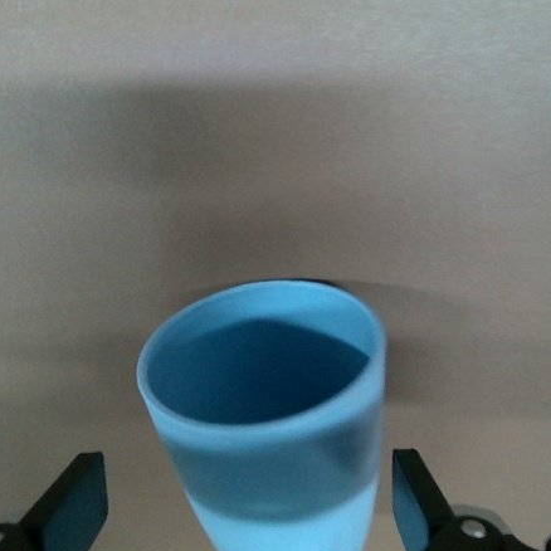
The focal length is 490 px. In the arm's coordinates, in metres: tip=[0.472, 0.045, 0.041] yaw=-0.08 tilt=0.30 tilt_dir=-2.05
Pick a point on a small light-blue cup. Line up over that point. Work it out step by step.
Small light-blue cup: pixel (261, 379)
Where the gripper would land: (250, 460)
Offset right in the picture ≈ -0.002 m
Offset up in the picture ≈ 0.006 m
Picture right, in the arm's axes = (cos(yaw), sin(yaw)) = (cos(-0.08), sin(-0.08)) = (0.997, -0.080)
Picture up, in the arm's axes = (-sin(yaw), cos(yaw)) = (0.080, 0.997)
Move = offset right · picture right + offset up · picture up = -0.002 · (0.997, -0.080) + 0.006 · (0.080, 0.997) = (-0.002, 0.006) m
Target = tip + move = (0.472, 0.045) + (-0.002, 0.006) = (0.470, 0.051) m
Length of the move = √((-0.002)² + 0.006²) = 0.006 m
Lined up to begin with (within 0.02 m)? 0.006 < 0.02, so yes
